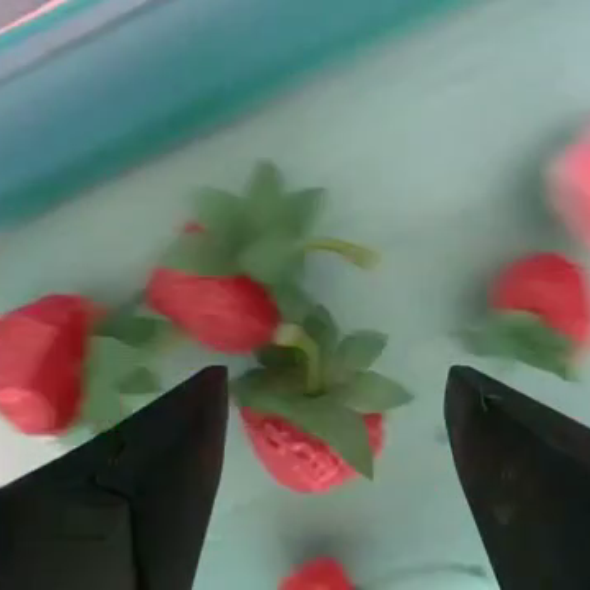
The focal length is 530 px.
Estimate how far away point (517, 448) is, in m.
0.07
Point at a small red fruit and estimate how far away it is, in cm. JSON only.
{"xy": [35, 341], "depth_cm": 11.3}
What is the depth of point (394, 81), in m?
0.13
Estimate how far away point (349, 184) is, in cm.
13.5
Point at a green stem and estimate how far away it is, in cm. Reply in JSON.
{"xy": [363, 256], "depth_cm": 13.7}
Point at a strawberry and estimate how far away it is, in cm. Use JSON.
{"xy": [541, 326], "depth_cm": 12.6}
